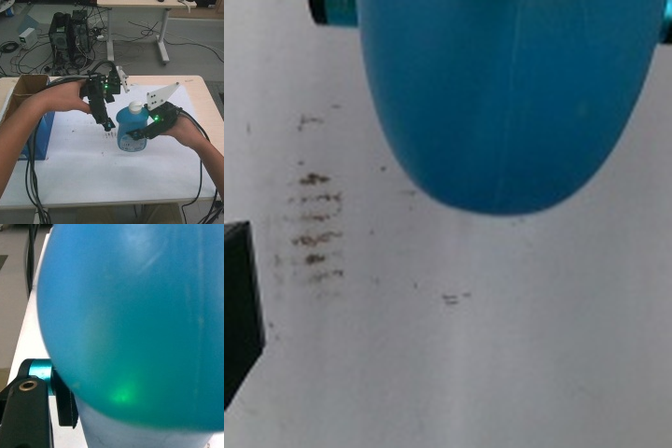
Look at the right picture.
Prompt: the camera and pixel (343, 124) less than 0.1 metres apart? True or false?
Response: False

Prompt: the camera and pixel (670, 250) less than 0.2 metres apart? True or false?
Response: False

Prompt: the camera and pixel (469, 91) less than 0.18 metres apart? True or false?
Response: True

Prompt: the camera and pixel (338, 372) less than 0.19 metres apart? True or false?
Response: False

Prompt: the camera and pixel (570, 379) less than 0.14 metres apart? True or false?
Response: False

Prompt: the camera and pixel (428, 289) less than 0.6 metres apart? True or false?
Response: True

